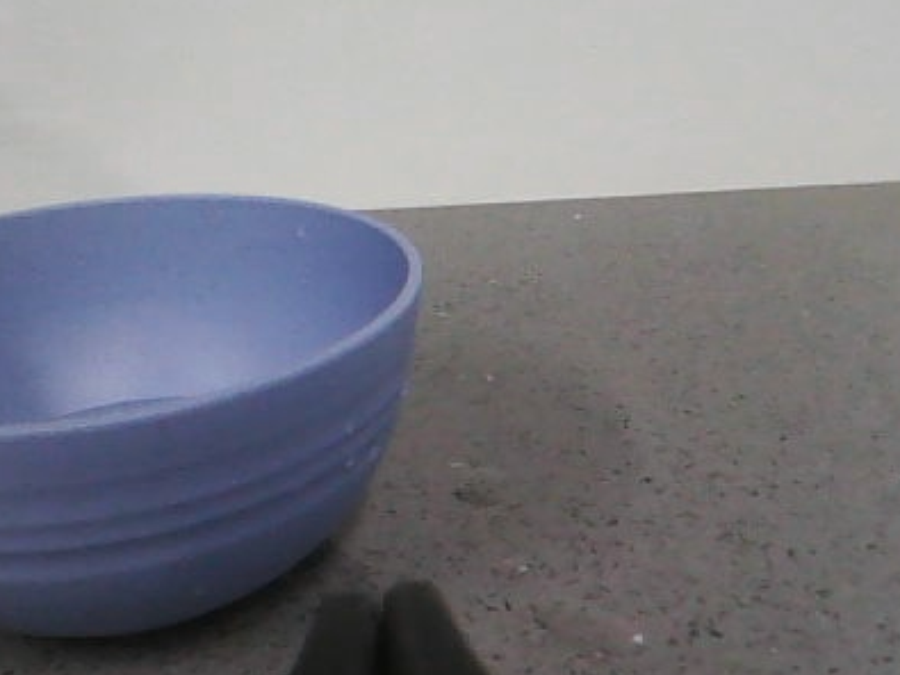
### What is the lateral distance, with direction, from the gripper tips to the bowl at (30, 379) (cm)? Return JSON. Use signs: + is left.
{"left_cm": 9.9}

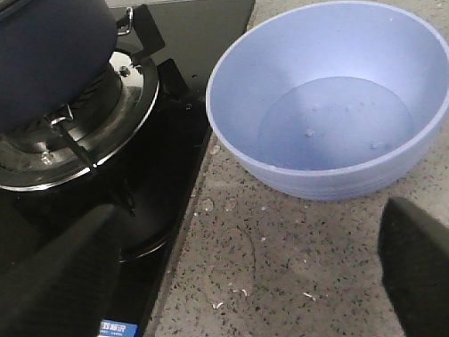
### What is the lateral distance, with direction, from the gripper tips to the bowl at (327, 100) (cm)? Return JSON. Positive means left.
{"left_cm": -5.9}

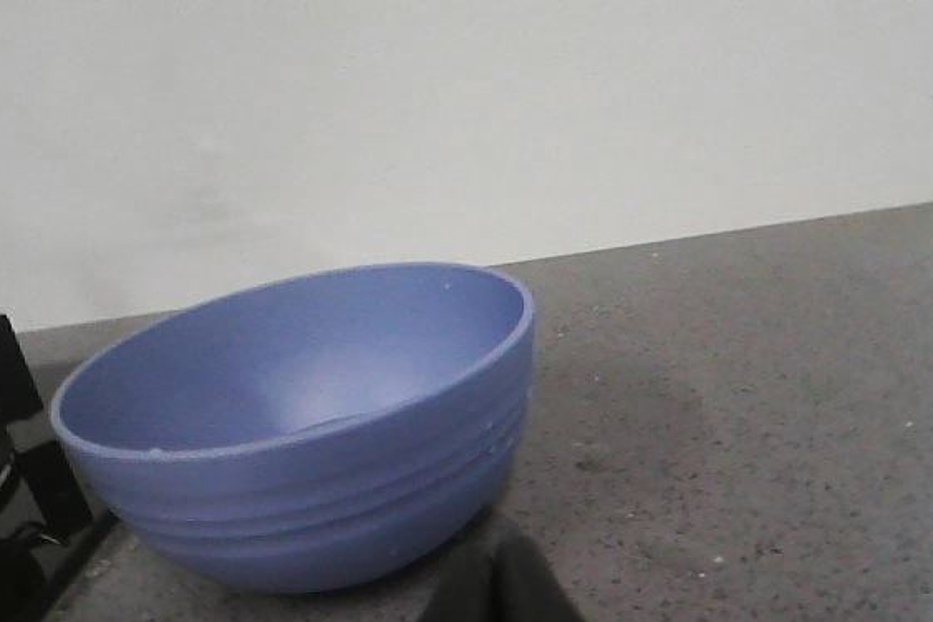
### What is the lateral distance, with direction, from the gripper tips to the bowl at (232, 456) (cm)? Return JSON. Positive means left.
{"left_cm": 6.1}

